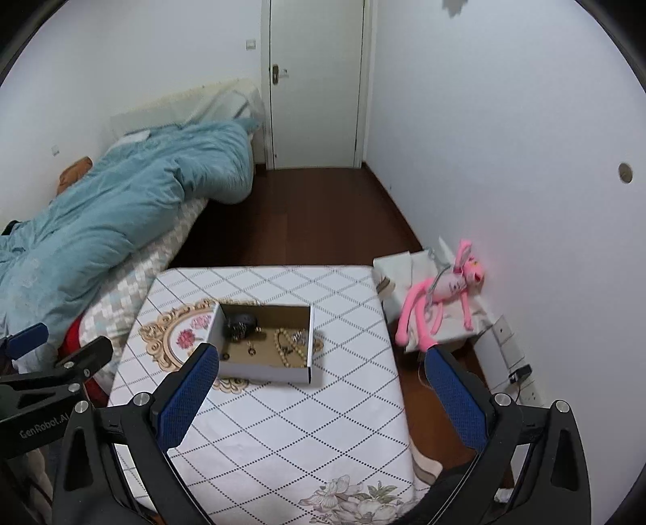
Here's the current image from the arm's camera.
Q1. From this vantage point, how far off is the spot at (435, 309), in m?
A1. about 0.833 meters

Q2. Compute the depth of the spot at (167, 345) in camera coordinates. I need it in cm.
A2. about 43.2 centimeters

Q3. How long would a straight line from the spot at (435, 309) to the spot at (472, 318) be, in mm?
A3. about 149 millimeters

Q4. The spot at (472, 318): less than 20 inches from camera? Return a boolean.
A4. false

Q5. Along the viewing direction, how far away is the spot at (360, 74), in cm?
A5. about 162.7 centimeters

